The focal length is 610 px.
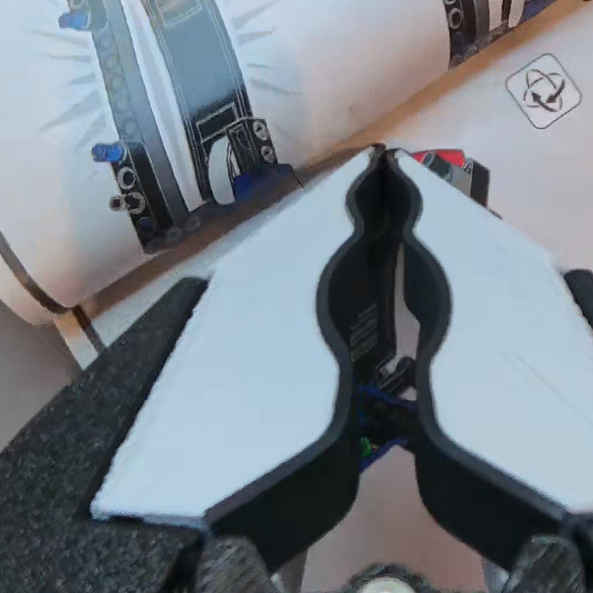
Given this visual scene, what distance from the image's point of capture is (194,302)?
0.095 m

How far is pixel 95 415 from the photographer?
8.1 cm

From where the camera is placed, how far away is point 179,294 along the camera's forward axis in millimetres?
96

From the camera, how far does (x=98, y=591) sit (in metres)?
0.064

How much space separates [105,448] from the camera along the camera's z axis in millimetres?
76
